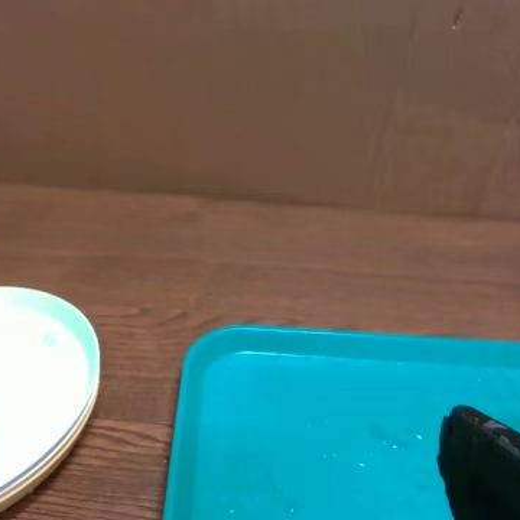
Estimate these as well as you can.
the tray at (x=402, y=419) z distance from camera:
12.1 inches
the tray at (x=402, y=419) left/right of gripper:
Right
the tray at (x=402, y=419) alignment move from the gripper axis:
Right by 4.9 inches, then down by 6.2 inches
